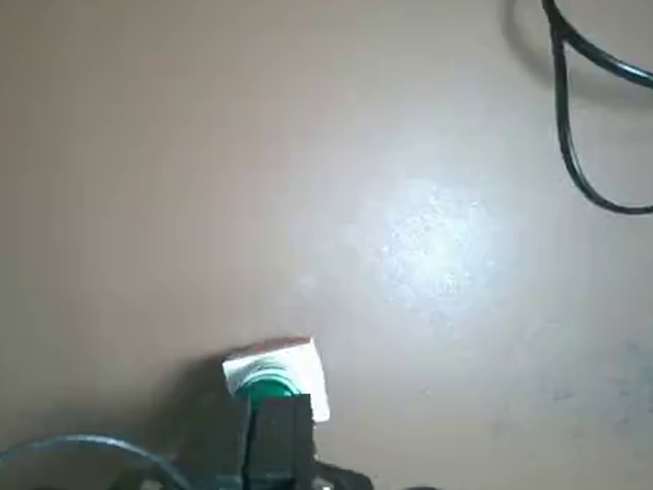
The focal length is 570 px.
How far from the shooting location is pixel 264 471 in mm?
107

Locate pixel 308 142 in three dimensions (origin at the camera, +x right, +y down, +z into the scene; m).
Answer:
(-0.009, -0.048, 0.264)

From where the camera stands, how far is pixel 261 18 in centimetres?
26.3

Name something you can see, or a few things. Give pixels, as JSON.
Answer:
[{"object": "green button", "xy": [274, 385]}]

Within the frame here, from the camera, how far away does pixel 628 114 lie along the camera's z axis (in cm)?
27.0

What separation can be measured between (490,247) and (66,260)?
19.9 centimetres

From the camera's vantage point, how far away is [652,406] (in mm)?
268

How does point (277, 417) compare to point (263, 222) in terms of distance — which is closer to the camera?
point (277, 417)

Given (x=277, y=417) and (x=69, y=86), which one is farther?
(x=69, y=86)

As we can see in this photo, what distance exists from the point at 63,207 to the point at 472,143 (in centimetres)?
19.4

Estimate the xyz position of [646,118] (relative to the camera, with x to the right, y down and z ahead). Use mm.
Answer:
(148, -59, 270)

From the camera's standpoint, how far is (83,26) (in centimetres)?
26.0

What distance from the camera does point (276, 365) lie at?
0.21 metres

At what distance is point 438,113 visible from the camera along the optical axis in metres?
0.27

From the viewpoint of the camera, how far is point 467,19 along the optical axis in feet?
0.88

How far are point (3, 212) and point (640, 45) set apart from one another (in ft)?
1.01

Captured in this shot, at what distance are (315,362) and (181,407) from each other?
0.08 metres
